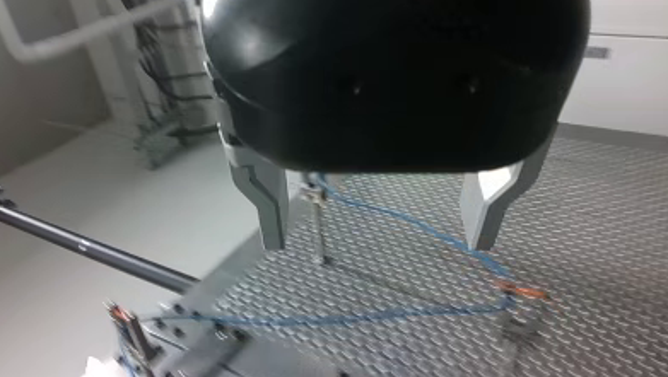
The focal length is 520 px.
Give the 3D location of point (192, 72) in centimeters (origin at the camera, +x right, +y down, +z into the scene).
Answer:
(-62.9, -51.5, 233.5)

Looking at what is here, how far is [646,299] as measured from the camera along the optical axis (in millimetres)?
593

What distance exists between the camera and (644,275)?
624mm

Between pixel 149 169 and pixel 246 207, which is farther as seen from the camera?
pixel 149 169

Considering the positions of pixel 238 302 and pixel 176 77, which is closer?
pixel 238 302

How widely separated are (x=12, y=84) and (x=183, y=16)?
3.163 ft

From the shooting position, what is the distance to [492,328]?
1.896ft

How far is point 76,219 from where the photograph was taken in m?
2.141

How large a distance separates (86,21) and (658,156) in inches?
90.59

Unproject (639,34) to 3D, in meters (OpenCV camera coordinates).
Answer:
(0.606, -0.304, 1.039)

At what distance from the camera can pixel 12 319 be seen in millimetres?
1698

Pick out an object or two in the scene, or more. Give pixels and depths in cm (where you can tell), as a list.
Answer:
- posts (320, 226): 67.3 cm
- cable (414, 222)

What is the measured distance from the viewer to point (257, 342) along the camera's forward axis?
592 millimetres

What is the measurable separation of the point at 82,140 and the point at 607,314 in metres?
2.741

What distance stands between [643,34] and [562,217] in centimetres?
54.1

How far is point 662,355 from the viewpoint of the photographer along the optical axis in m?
0.525

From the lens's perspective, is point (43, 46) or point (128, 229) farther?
point (128, 229)

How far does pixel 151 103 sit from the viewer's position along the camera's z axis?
2420 millimetres
